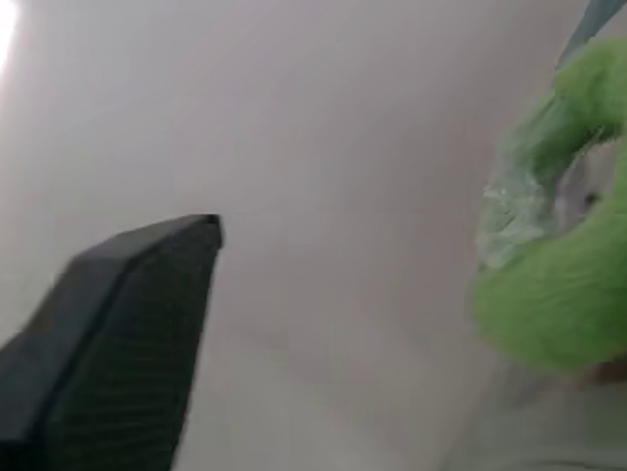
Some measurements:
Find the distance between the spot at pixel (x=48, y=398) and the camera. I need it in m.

Roughly 0.064 metres from the viewpoint.

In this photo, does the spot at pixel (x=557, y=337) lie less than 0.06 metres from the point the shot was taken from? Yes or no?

no

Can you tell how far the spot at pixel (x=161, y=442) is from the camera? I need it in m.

About 0.082 metres.

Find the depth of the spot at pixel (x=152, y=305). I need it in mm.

Its depth is about 81 millimetres.

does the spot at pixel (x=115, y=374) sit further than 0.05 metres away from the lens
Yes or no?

yes

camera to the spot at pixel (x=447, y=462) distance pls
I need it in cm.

20.0 centimetres, roughly.

